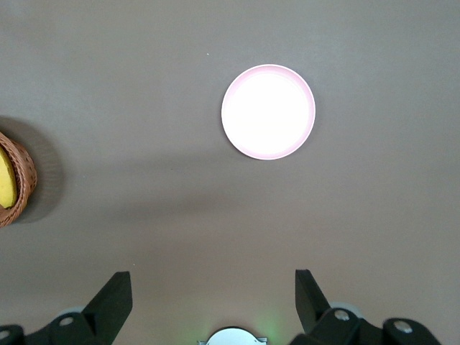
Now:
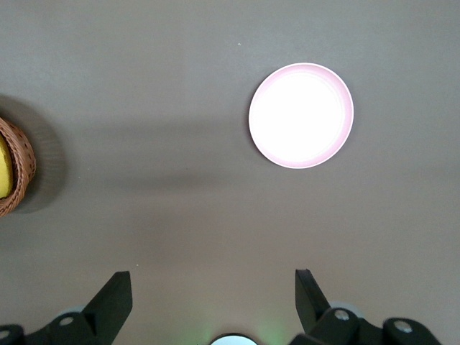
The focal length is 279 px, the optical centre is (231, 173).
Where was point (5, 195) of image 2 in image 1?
[10, 204]
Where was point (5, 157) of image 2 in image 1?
[8, 169]
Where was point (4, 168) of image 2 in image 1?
[8, 180]
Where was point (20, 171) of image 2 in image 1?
[22, 181]
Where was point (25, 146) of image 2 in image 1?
[26, 159]
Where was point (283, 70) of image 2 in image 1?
[248, 72]
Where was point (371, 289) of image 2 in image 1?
[357, 271]
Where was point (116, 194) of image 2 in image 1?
[110, 198]
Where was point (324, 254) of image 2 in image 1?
[308, 240]
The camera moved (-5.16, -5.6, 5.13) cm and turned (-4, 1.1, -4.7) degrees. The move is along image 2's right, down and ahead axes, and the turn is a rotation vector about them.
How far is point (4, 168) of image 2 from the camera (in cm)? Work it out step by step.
Match in image 1: (8, 180)
Lens distortion: small
Without the rotation = (8, 180) rotated by (4, -1.1, 4.7) degrees = (-1, 142)
Disparity in y = 142 − 168 = -26 px
Pixels from centre = 142 − 173 = -31 px
Depth = (focal length × move down − pixels from centre × move ahead) ÷ disparity = (279 × (-5.6) − (-31) × 5.13) ÷ (-26) = (-1562.4 − (-159.03)) ÷ (-26) = -1403.37 ÷ (-26) = 54.0 cm
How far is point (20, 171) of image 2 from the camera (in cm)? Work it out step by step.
Match in image 1: (22, 181)
Lens distortion: small
Without the rotation = (22, 181) rotated by (4, -1.1, 4.7) degrees = (14, 144)
Disparity in y = 144 − 171 = -27 px
Pixels from centre = 144 − 173 = -29 px
Depth = (focal length × move down − pixels from centre × move ahead) ÷ disparity = (279 × (-5.6) − (-29) × 5.13) ÷ (-27) = (-1562.4 − (-148.77)) ÷ (-27) = -1413.63 ÷ (-27) = 52.4 cm
